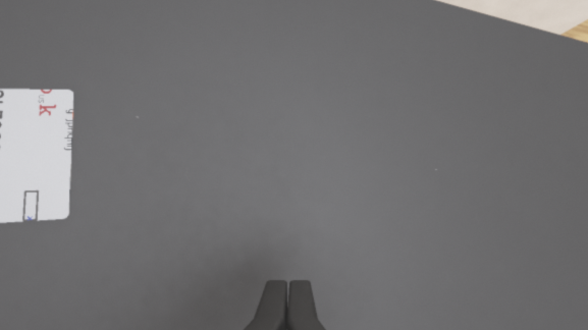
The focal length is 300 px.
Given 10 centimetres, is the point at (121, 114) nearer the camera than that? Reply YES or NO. NO.
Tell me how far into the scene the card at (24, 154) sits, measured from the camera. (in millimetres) 201
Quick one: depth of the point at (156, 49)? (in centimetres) 22.5
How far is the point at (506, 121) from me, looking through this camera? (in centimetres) 26.3
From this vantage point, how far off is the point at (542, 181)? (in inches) 10.2
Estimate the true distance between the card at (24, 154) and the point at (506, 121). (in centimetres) 36.9
